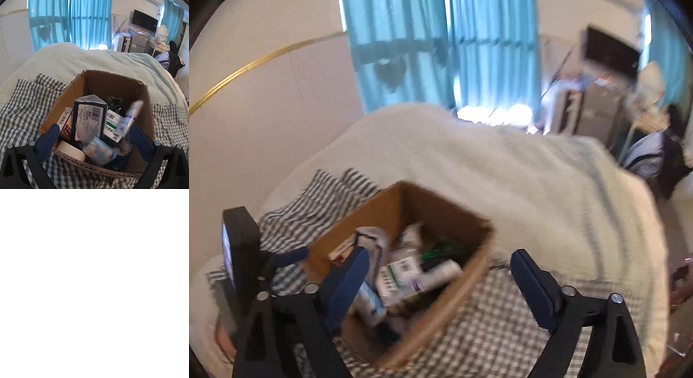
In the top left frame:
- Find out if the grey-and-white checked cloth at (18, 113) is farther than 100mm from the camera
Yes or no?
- yes
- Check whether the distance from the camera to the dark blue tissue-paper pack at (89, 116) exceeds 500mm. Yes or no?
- no
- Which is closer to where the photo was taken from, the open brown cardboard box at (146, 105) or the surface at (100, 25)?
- the open brown cardboard box at (146, 105)
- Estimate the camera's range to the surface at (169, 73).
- 735mm
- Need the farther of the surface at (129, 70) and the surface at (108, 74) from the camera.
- the surface at (129, 70)
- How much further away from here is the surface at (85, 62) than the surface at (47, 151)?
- 473mm
